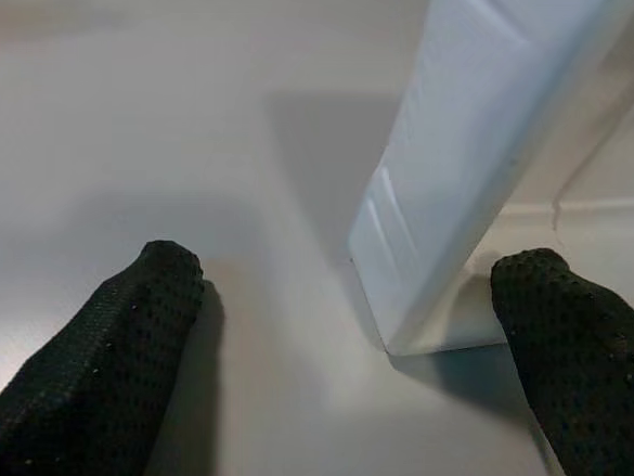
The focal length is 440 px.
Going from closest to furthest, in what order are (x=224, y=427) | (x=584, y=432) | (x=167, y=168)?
(x=584, y=432)
(x=224, y=427)
(x=167, y=168)

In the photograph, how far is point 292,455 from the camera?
0.285 feet

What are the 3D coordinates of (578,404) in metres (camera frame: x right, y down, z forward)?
(0.041, 0.026, 0.068)

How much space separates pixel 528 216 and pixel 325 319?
6.0 centimetres

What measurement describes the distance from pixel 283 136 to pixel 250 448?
9.4 centimetres

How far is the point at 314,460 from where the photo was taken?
87 mm

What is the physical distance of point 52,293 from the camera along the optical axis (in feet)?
0.332

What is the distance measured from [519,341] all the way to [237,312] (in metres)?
0.062

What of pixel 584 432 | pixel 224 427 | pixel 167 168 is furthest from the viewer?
pixel 167 168

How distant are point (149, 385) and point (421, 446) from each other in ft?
0.184

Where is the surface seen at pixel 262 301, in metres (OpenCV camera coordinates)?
(-0.013, 0.016, 0.107)

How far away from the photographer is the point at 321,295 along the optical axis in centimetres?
10.9

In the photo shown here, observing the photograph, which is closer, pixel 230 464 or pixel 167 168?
pixel 230 464

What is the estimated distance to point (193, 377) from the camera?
0.306 feet

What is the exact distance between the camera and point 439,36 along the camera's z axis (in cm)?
6.5

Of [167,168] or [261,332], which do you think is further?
[167,168]

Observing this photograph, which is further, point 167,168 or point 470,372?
point 167,168

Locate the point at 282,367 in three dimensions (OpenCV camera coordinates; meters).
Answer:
(-0.008, 0.029, 0.098)

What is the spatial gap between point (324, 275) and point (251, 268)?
19mm

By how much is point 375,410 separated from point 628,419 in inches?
1.88

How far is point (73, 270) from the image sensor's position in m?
0.105

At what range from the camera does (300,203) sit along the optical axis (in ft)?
0.413

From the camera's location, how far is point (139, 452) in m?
0.069
